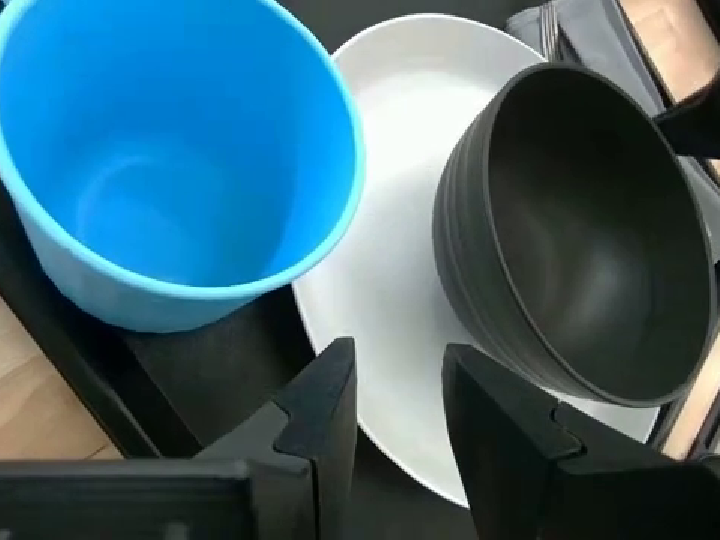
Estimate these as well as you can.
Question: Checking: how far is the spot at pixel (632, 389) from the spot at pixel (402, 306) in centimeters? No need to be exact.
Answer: Estimated: 10 cm.

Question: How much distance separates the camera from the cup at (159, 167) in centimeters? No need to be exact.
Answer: 18 cm.

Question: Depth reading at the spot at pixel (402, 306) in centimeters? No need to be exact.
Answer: Approximately 23 cm.

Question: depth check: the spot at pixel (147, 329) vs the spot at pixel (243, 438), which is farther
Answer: The spot at pixel (147, 329) lies farther out.

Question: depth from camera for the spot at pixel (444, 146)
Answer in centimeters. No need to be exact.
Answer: The spot at pixel (444, 146) sits about 27 cm away.

